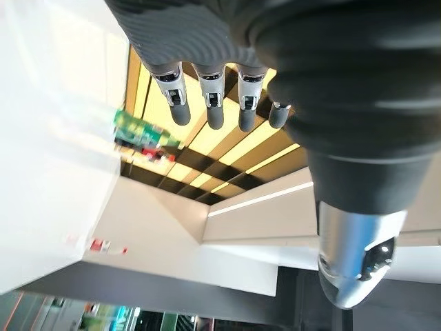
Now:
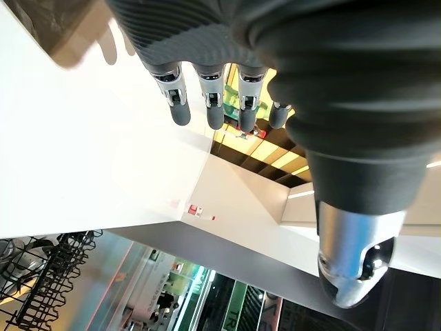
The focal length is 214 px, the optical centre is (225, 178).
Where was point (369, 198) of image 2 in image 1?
on the gripper
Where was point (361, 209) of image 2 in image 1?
on the gripper
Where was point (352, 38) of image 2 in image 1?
on the gripper
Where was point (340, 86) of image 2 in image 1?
on the gripper
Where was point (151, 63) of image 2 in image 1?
on the gripper
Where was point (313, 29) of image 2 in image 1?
on the gripper
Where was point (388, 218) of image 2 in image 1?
on the gripper
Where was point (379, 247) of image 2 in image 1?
on the gripper
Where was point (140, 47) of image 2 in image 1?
on the gripper
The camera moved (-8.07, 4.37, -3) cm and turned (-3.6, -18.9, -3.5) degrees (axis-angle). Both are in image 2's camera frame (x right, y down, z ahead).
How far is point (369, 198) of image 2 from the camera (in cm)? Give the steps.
In image 1: it moves with the camera, so can't triangulate
Depth by eye ≈ 6.6 cm
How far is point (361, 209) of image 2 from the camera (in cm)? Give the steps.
In image 1: it moves with the camera, so can't triangulate
Depth by eye ≈ 6.9 cm
